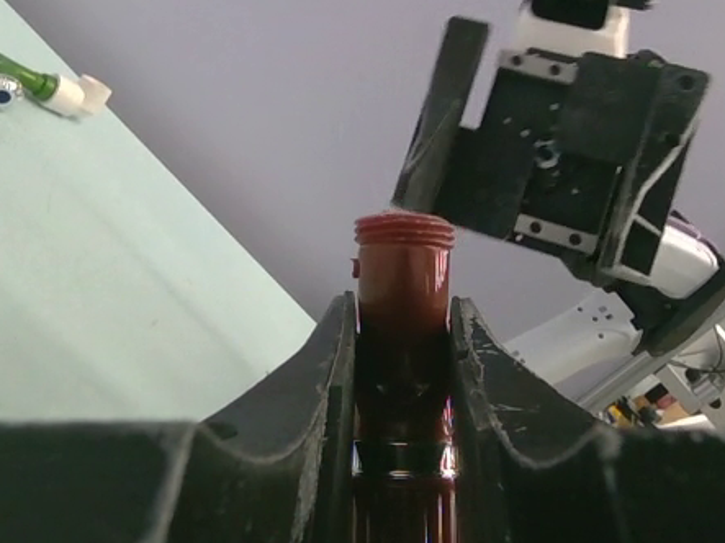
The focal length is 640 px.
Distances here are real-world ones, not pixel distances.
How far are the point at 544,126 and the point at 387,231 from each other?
0.216 m

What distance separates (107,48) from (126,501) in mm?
938

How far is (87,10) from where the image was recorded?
84.6 centimetres

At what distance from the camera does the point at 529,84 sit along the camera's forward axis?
0.312m

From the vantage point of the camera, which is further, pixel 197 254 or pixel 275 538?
pixel 197 254

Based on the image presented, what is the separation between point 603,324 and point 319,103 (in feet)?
1.531

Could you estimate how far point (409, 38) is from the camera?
807mm

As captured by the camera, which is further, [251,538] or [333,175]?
[333,175]

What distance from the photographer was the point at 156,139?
0.884m

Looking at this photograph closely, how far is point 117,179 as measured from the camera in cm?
71.3

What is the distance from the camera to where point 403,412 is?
0.114 meters

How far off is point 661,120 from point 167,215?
59.3cm

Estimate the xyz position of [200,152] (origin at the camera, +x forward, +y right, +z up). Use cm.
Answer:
(88.3, -21.9, 16.3)

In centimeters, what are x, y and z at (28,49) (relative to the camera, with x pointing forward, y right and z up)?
(74.9, -38.3, 25.6)

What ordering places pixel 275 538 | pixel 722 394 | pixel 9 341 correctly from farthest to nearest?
pixel 722 394 > pixel 9 341 > pixel 275 538

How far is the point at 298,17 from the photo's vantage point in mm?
816

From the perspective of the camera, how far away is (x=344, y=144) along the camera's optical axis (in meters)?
0.857

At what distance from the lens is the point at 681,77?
275mm

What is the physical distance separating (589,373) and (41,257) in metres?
0.746

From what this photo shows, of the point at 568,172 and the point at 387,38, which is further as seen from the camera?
the point at 387,38

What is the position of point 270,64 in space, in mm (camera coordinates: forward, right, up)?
(838, -120, 273)

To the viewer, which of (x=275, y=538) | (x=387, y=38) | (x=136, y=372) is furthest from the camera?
(x=387, y=38)

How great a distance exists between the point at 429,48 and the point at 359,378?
2.559 feet
